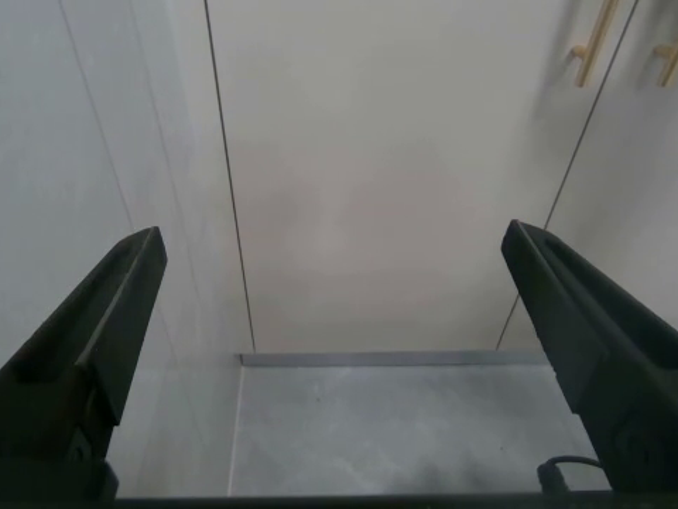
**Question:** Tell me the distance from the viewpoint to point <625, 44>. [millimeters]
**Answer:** 461 millimeters

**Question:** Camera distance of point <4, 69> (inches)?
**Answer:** 6.8 inches

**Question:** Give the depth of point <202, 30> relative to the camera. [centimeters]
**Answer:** 40.8 centimeters

